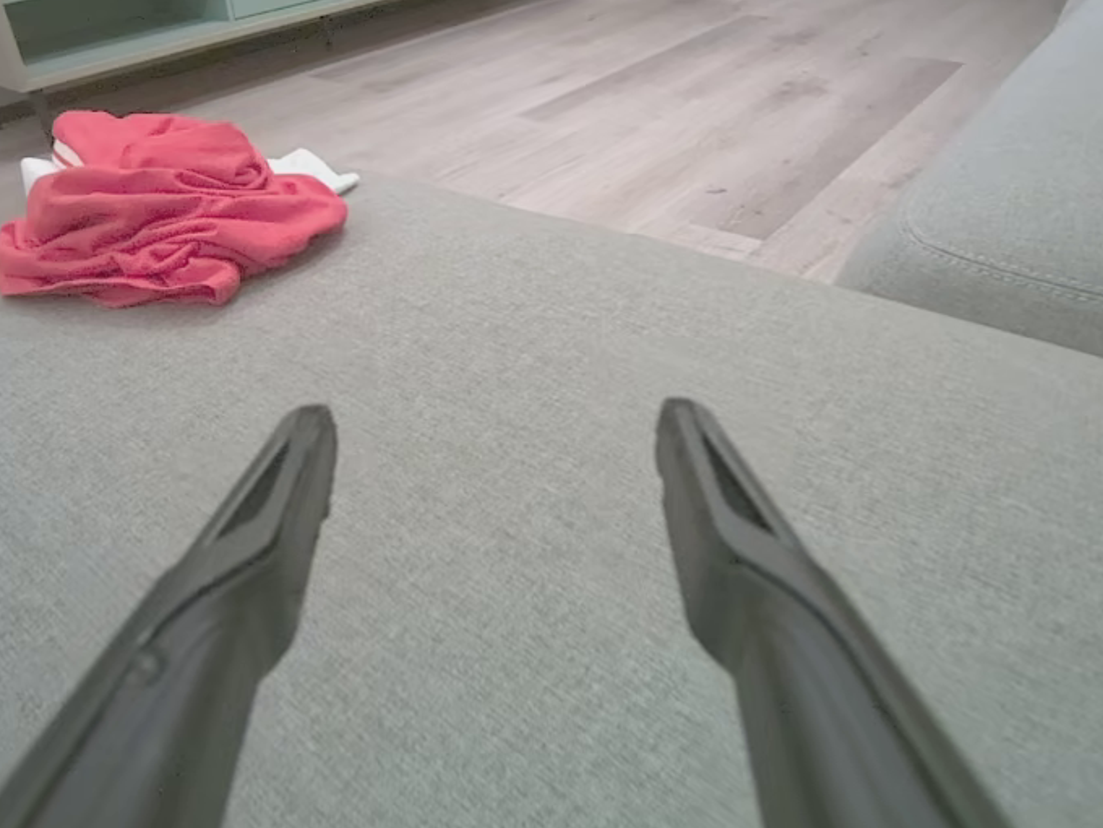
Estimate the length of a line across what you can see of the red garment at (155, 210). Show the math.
Real size ≈ 15.8 cm
Opposite edges: (26, 206), (344, 217)
Size in the image = sqrt((344 - 26)^2 + (217 - 206)^2) = 318 px
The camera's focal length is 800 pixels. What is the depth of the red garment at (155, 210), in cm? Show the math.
Depth = focal length * real size / size in the image = 800 * 15.8 / 318 = 39.7 cm
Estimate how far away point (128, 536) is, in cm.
26.5
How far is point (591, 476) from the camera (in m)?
0.27
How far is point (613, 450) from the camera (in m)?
0.27
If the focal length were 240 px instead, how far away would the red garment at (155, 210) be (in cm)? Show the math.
Depth = focal length * real size / size in the image = 240 * 15.8 / 318 = 11.9 cm
